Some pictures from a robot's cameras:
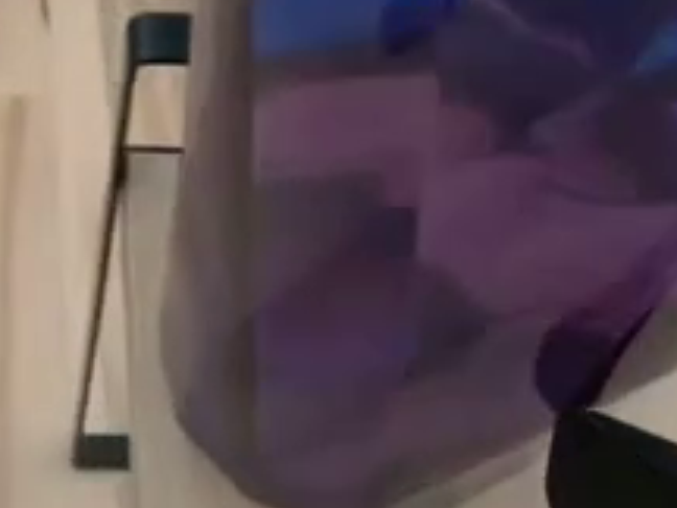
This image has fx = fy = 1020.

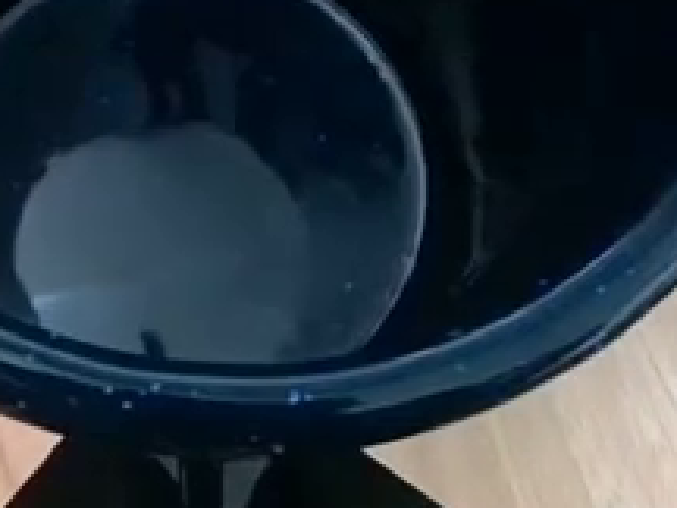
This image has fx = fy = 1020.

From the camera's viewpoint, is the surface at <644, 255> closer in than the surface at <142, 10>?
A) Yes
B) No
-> A) Yes
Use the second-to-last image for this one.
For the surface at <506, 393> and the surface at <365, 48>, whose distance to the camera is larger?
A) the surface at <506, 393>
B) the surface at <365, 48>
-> A) the surface at <506, 393>
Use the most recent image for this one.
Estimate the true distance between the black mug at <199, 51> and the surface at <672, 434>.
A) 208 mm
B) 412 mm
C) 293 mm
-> C) 293 mm
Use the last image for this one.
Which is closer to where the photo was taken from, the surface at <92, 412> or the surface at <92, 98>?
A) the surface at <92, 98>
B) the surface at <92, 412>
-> B) the surface at <92, 412>
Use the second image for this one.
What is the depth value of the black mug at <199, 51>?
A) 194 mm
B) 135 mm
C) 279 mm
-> B) 135 mm
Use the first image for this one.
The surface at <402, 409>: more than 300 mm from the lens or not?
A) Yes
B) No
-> B) No
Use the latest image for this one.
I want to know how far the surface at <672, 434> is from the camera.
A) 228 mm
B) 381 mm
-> B) 381 mm
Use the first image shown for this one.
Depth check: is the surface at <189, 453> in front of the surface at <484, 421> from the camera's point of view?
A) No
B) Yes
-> A) No
